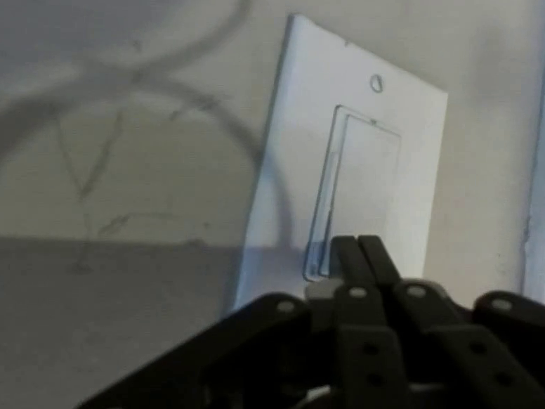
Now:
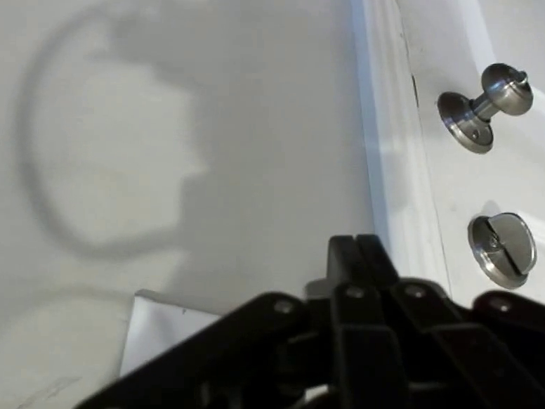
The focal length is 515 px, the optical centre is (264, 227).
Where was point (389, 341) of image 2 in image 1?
on the gripper
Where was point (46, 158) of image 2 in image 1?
out of view
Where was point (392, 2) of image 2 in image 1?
out of view
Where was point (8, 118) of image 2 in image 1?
out of view
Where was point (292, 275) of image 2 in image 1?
[459, 30]
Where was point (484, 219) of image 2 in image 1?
out of view
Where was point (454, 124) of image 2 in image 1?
out of view
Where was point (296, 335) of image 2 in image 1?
on the gripper
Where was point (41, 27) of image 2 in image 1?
out of view
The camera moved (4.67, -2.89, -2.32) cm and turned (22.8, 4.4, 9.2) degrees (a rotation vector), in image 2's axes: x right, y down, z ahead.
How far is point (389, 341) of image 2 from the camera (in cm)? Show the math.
Match in image 1: it moves with the camera, so can't triangulate
Depth ≈ 10.3 cm
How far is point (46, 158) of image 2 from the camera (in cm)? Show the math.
Match in image 1: out of view, so can't triangulate
Depth ≈ 23.4 cm
